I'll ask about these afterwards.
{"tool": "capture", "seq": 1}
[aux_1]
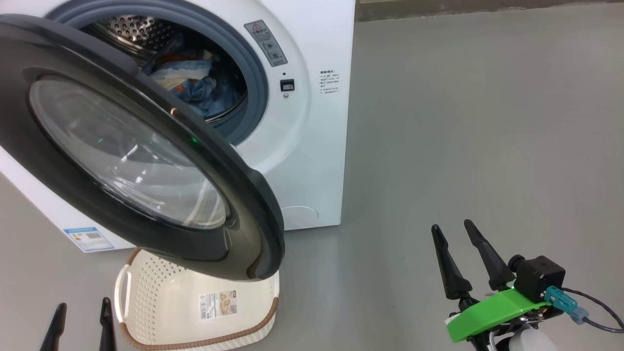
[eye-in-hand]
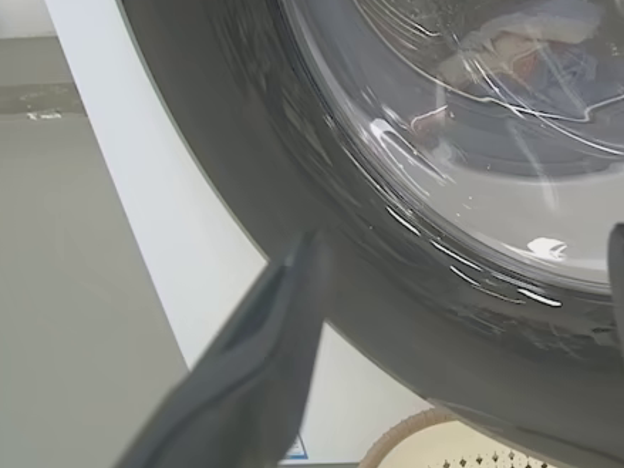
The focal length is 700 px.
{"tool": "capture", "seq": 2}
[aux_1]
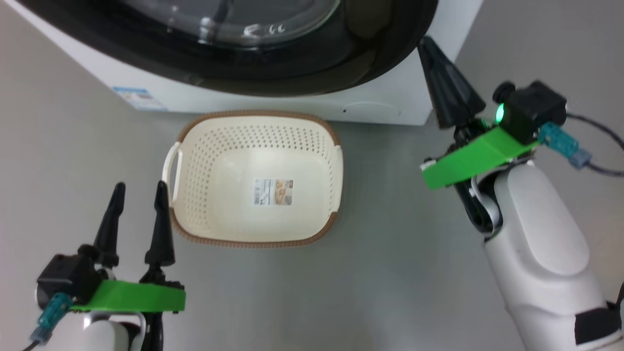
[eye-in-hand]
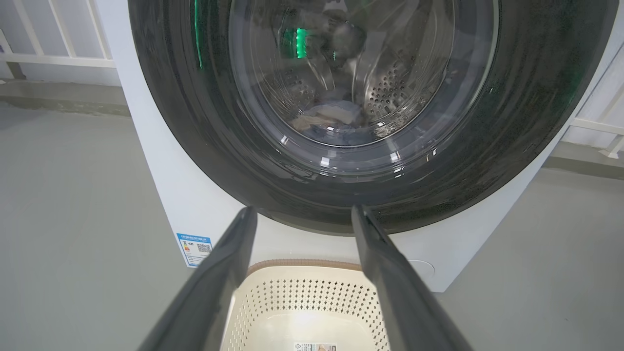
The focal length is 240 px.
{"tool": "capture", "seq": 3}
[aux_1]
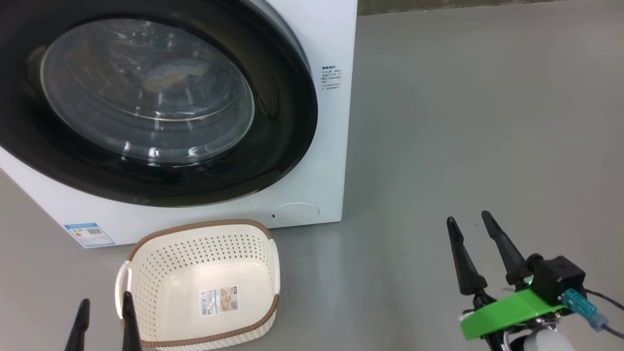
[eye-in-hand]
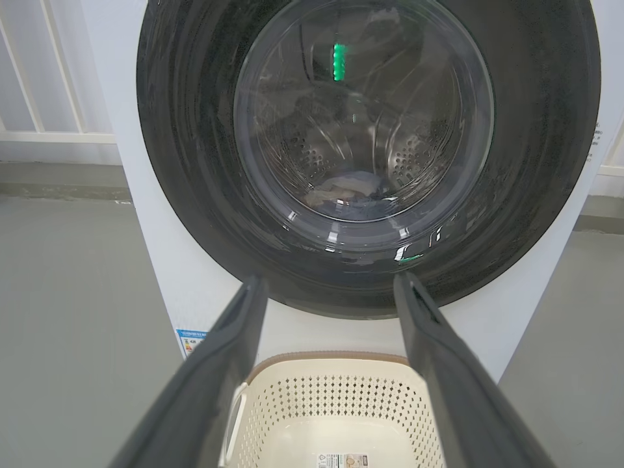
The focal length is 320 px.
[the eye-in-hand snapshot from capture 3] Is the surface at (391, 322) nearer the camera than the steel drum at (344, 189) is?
No.
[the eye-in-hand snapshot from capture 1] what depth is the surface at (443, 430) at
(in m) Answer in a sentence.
The surface at (443, 430) has a depth from the camera of 0.499 m.
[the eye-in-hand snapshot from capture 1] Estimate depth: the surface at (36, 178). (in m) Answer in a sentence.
Seen from the camera, the surface at (36, 178) lies at a depth of 1.123 m.
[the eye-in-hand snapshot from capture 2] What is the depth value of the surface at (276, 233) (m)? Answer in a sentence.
The range from the camera to the surface at (276, 233) is 0.430 m.
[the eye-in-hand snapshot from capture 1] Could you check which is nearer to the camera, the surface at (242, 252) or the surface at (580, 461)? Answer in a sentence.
Comparing the surface at (242, 252) and the surface at (580, 461), the smaller distance from the camera belongs to the surface at (580, 461).
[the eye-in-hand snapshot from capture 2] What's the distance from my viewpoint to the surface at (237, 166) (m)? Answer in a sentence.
Seen from the camera, the surface at (237, 166) lies at a depth of 0.320 m.
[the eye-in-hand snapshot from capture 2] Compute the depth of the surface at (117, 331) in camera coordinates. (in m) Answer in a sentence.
From where the picture was taken, the surface at (117, 331) is about 0.408 m away.
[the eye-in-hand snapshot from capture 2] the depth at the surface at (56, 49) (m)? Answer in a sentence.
The camera is separated from the surface at (56, 49) by 0.877 m.
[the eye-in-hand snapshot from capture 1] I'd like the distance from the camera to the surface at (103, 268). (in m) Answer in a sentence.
From the lens, the surface at (103, 268) is about 0.919 m away.
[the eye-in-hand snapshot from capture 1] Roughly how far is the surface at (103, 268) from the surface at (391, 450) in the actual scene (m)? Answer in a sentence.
Measured in 3D, the distance from the surface at (103, 268) to the surface at (391, 450) is 0.528 m.
